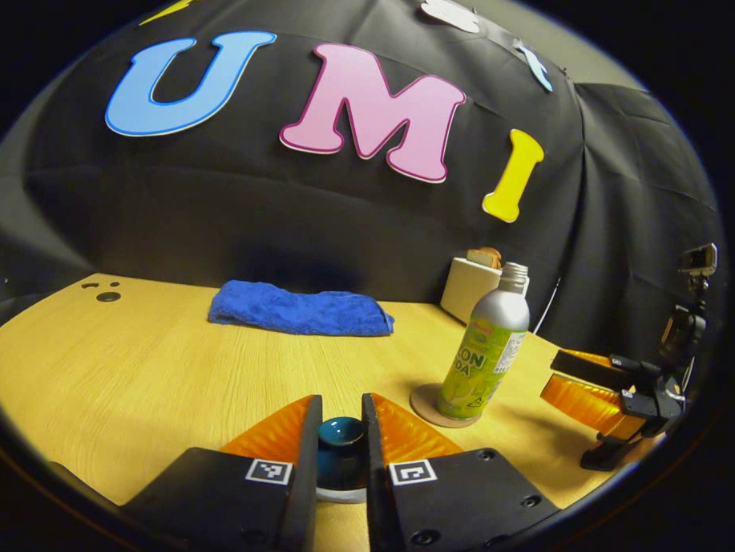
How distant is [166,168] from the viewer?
0.340m

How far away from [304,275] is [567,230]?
35.87 inches

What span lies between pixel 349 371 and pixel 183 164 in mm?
499

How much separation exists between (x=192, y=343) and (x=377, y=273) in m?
0.423

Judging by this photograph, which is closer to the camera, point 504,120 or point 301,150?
point 301,150

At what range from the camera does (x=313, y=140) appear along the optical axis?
41.3 cm

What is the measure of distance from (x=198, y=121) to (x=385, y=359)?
576 millimetres

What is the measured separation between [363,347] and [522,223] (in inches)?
23.88

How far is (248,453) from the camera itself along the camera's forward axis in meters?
0.067

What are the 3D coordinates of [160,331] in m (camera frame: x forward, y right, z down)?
(0.275, -0.294, 0.090)

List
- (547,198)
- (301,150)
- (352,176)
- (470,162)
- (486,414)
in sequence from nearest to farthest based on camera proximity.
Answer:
(486,414)
(301,150)
(352,176)
(470,162)
(547,198)

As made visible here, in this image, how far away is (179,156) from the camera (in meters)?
0.339

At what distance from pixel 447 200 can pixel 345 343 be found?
1.368 ft

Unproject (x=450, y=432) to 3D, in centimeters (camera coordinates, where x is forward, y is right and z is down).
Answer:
(21.4, 9.1, 18.5)

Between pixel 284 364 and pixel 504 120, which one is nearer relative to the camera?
pixel 284 364

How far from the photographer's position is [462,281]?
613 millimetres

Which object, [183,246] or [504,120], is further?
[504,120]

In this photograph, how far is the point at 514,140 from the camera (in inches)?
20.24

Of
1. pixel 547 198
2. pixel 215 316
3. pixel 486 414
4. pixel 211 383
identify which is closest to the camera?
pixel 211 383

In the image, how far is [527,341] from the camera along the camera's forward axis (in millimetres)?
545

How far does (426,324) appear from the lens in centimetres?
54.8

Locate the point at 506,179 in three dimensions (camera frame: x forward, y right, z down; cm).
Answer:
(56.6, 36.9, -28.8)

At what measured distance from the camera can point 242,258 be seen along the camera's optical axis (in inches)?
19.18
